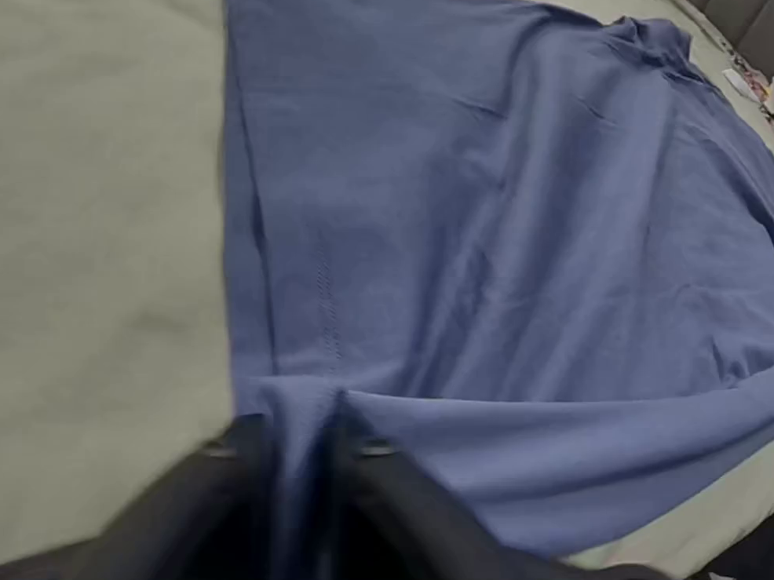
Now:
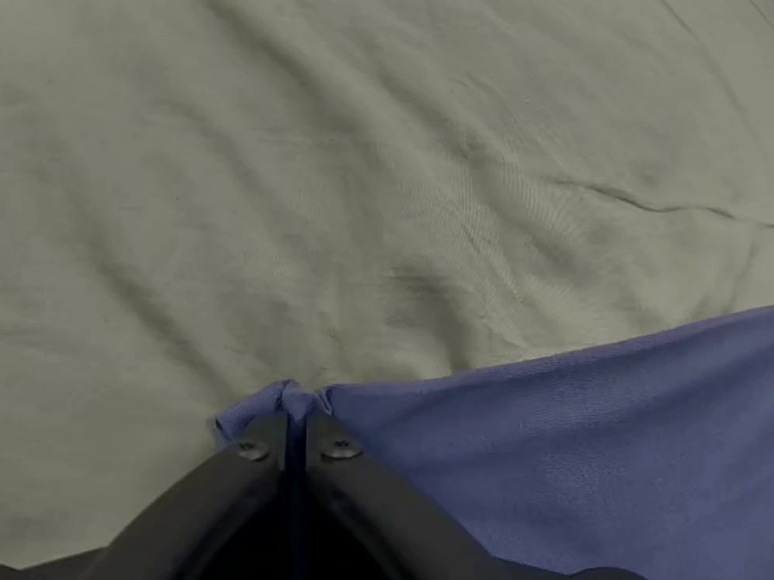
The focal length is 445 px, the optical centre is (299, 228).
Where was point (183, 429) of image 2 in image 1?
[211, 39]
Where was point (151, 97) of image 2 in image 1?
out of view
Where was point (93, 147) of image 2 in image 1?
out of view
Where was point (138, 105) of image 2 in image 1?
out of view
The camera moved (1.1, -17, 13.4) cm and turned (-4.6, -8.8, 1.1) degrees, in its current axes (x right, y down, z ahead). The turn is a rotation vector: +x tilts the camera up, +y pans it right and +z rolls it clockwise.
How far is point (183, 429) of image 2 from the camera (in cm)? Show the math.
In image 1: (211, 39)
Lens distortion: too large to triangulate
Depth by eye: about 9.4 cm
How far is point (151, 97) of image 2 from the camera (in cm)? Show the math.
In image 1: out of view, so can't triangulate
Depth by eye: about 14.5 cm
